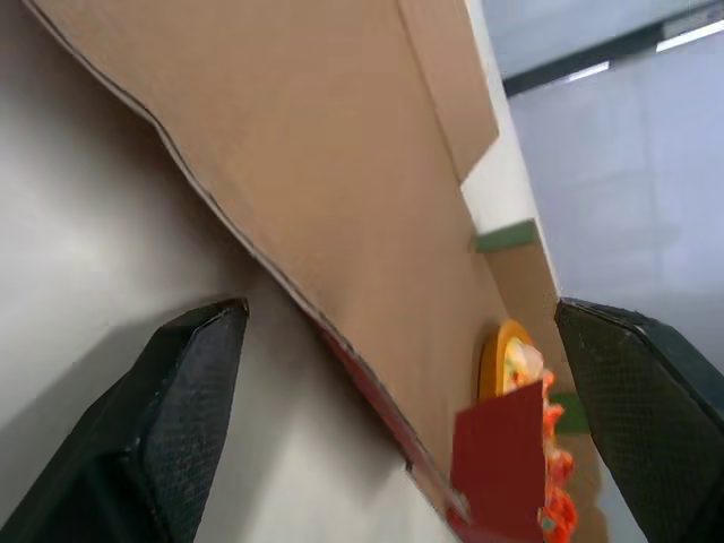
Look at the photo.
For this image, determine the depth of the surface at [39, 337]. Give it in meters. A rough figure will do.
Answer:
0.07 meters
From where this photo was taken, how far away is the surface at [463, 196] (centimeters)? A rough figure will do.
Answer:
33 centimeters
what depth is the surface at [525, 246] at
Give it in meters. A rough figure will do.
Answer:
0.32 meters
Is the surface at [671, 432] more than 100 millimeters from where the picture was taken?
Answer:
No
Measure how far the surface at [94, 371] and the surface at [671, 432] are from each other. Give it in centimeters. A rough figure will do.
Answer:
9 centimeters
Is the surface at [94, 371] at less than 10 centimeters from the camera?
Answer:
Yes
